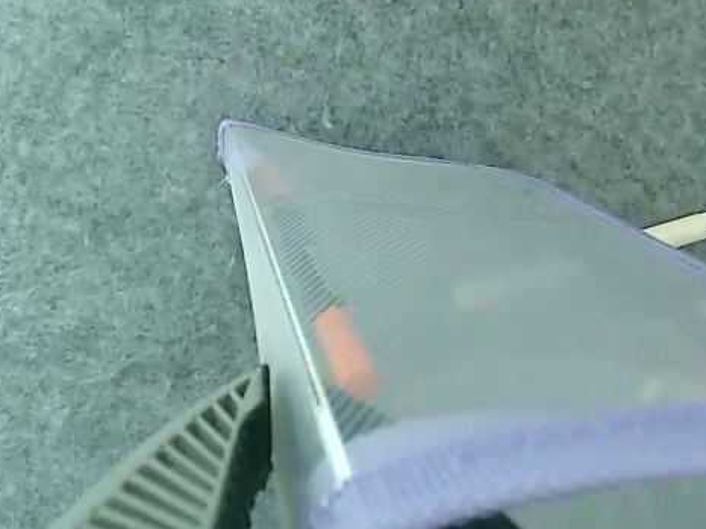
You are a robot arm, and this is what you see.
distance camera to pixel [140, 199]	23.5 cm
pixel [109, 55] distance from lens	22.7 cm
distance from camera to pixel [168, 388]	24.6 cm
